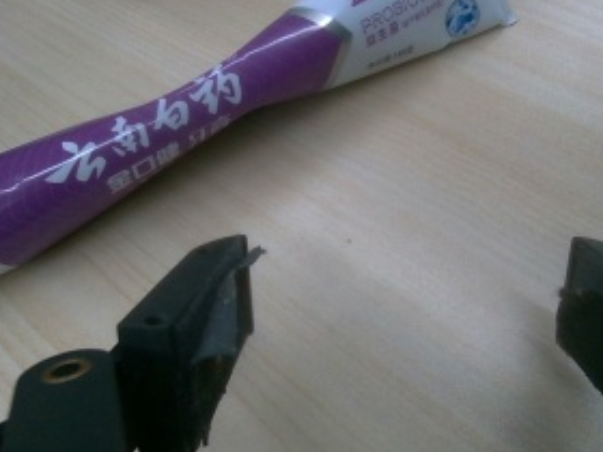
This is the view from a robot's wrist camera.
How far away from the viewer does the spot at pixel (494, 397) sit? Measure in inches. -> 4.2 in.
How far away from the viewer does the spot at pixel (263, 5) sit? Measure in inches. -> 7.3 in.
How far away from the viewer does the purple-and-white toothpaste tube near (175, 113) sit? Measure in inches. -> 4.9 in.
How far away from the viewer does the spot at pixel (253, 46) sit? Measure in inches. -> 5.1 in.
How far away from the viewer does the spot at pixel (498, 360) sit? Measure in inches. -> 4.3 in.
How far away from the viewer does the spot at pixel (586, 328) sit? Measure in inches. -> 3.0 in.
